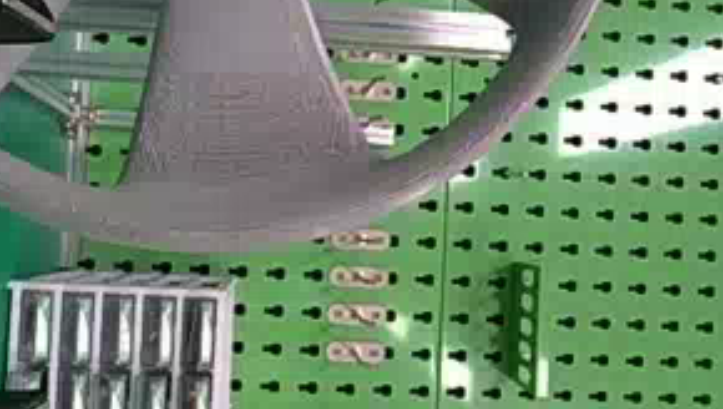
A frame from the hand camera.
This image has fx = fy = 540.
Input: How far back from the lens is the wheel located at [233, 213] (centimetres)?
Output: Close to 16.7 cm.
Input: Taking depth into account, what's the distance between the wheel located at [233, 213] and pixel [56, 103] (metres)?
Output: They're about 0.520 m apart.
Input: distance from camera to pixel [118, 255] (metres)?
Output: The depth is 0.674 m.
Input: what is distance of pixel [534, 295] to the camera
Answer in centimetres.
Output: The depth is 69.5 cm.
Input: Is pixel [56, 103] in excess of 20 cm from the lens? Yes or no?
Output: yes
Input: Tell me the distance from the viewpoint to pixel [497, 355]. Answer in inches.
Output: I'd estimate 29.4 in.
